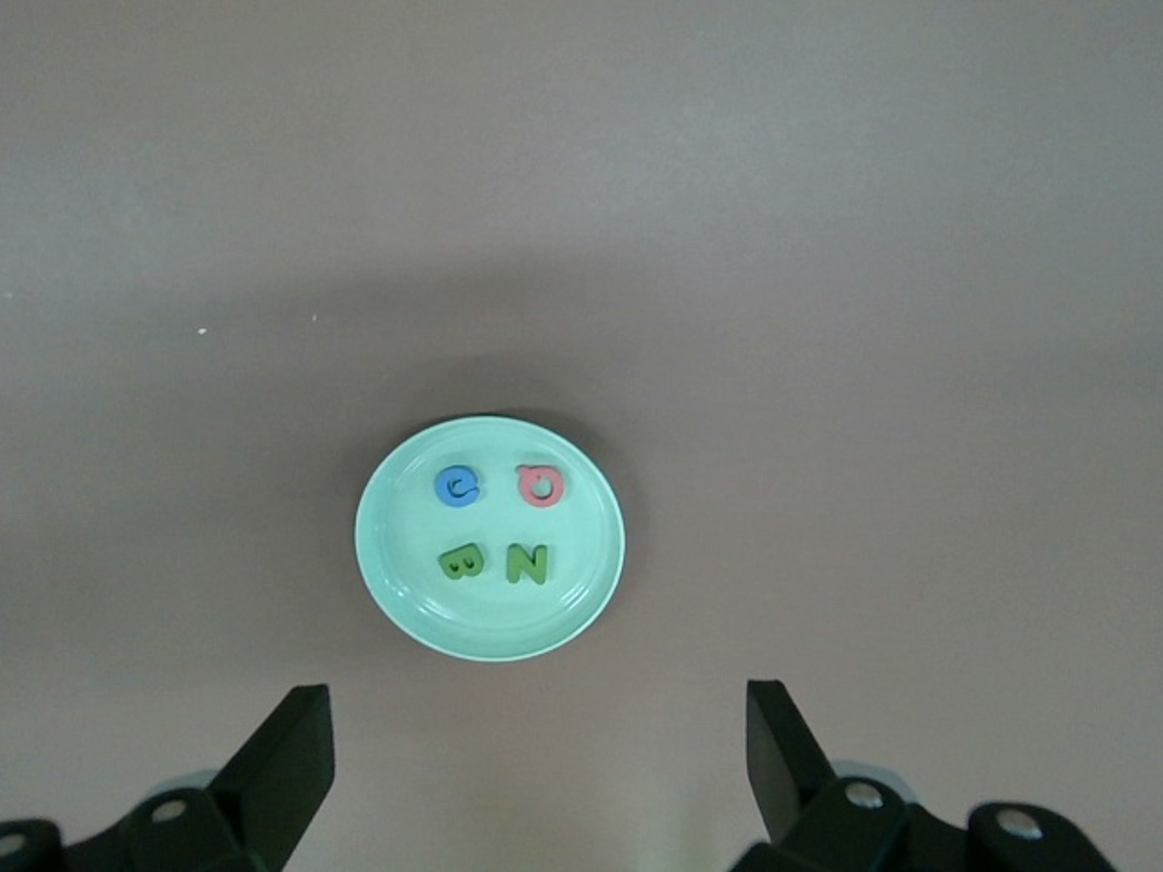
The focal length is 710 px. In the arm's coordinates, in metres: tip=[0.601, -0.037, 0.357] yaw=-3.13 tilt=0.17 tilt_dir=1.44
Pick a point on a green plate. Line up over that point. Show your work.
Green plate: pixel (397, 565)
Spot straight below the gripper: (577, 380)
Offset right in the picture ~ -0.141 m
Offset up in the picture ~ -0.141 m
Picture right, in the arm's axes = (cos(yaw), sin(yaw)) = (cos(-3.13), sin(-3.13)) = (-1.000, -0.012)
Picture up, in the arm's axes = (-sin(yaw), cos(yaw)) = (0.012, -1.000)
Move = offset right * picture right + offset up * picture up = -0.141 * (-1.000, -0.012) + (-0.141) * (0.012, -1.000) = (0.139, 0.143) m
New position = tip + move = (0.601, -0.037) + (0.139, 0.143) = (0.740, 0.106) m
Distance to move = sqrt(0.139**2 + 0.143**2) = 0.199 m
Lined up already (within 0.02 m)? 0.199 >= 0.02, so no
